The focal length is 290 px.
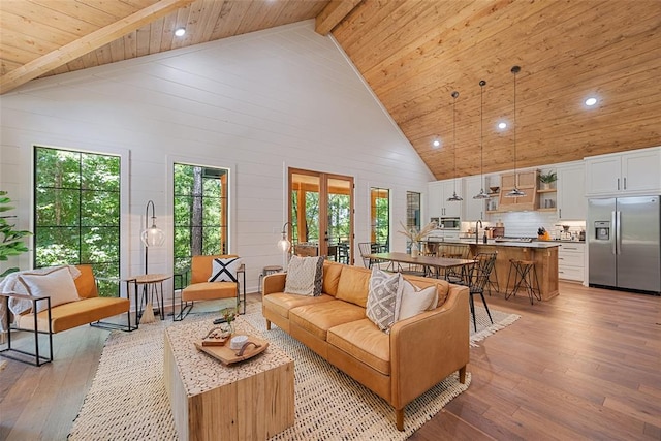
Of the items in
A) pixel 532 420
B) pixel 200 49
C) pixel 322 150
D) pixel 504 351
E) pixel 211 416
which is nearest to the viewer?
pixel 211 416

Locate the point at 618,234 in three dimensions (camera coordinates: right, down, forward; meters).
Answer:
(5.35, 0.27, 5.40)

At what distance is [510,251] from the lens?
536 centimetres

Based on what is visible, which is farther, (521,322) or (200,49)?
(200,49)

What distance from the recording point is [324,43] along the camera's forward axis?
6.18m

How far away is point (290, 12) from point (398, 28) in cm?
195

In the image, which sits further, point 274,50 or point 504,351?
point 274,50

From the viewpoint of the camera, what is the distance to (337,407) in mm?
2053

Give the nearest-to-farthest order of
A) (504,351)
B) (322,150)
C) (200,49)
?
(504,351) → (200,49) → (322,150)

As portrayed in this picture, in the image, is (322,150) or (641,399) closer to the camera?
(641,399)

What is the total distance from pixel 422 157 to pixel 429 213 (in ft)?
5.54

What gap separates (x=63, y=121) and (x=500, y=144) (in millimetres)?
7979

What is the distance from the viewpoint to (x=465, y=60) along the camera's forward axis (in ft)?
17.6

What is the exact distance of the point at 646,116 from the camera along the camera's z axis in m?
4.89

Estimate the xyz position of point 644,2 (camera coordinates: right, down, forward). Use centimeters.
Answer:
(402, -278, 371)

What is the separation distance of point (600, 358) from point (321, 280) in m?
2.83

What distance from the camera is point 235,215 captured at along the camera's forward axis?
5.04m

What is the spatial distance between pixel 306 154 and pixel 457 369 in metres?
4.71

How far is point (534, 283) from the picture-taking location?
5.00 metres

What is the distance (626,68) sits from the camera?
4.44 metres

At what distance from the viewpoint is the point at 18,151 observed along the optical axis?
11.3 ft

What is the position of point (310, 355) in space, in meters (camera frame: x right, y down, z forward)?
(-0.20, 1.32, 2.82)

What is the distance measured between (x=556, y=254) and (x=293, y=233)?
4.81 m
